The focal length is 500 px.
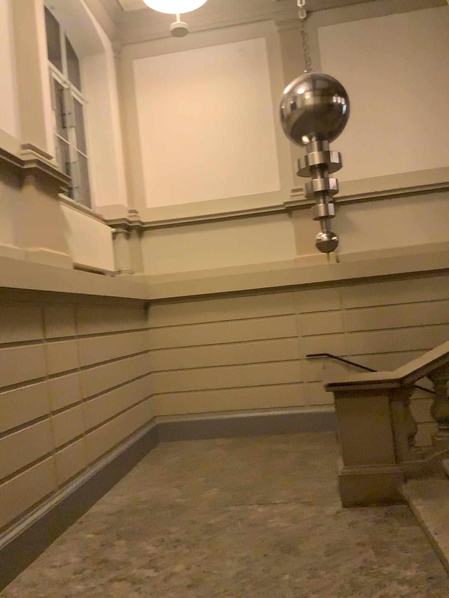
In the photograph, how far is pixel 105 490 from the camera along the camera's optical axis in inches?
184

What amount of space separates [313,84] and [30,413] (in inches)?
133

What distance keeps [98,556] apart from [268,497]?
1.44 metres

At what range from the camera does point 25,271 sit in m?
3.86

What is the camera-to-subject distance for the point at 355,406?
3.95 meters

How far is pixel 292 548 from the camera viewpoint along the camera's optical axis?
325 cm

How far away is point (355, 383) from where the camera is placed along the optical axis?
3996 mm

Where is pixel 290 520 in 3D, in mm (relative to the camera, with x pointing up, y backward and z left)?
(-1686, -3666, -490)

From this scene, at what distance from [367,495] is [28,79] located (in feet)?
14.8

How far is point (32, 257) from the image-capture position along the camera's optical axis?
427 cm

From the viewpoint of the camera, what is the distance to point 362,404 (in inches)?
155

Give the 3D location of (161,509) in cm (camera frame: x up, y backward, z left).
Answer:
(-180, -412, 51)

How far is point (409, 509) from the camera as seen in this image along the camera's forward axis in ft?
11.5

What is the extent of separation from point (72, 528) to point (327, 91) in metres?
4.02

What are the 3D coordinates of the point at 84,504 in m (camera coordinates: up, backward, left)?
(-1.86, -4.36, 1.22)

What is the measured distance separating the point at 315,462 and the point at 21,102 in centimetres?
428

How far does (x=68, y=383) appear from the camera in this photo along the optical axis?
4465 mm

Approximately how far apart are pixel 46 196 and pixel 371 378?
10.7 feet
